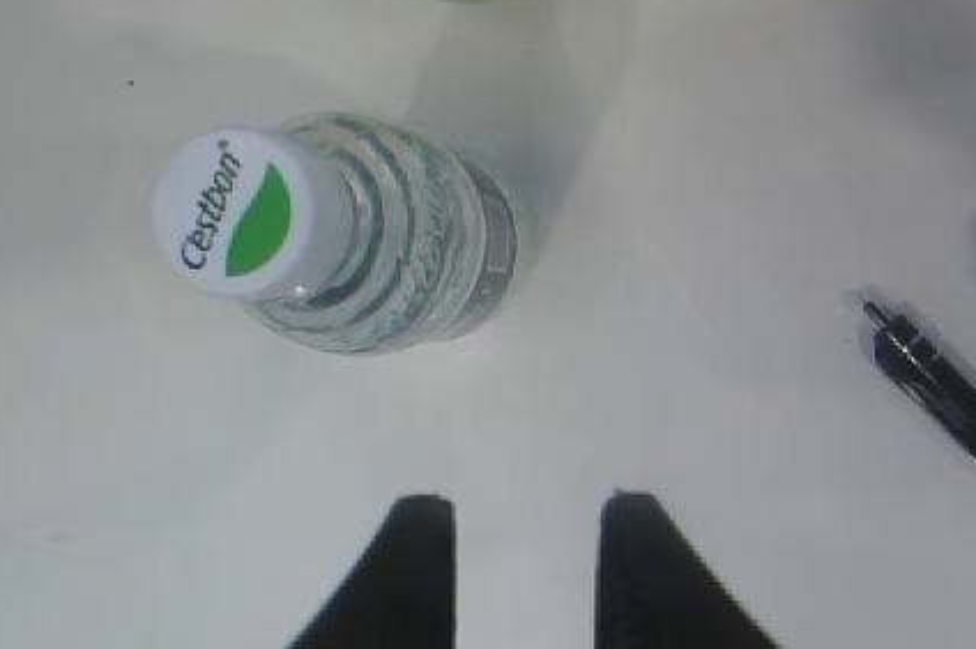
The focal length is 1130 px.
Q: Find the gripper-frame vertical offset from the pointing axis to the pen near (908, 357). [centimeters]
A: Down 7.4 centimeters.
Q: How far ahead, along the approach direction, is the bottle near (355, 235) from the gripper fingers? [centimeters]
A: 10.9 centimeters.
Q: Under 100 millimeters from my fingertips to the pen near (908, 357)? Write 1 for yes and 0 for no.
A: 0
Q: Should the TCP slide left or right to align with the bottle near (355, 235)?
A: Left.
